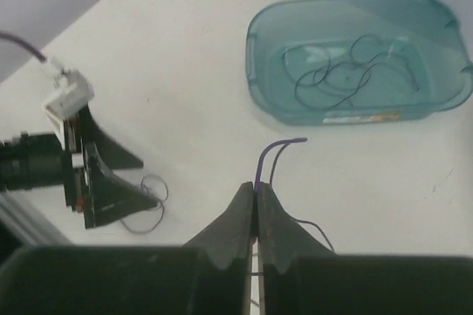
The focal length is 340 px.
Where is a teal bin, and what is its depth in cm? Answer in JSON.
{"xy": [366, 58], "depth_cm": 66.8}
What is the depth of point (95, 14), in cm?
76.9
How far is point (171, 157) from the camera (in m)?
0.603
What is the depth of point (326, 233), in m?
0.532
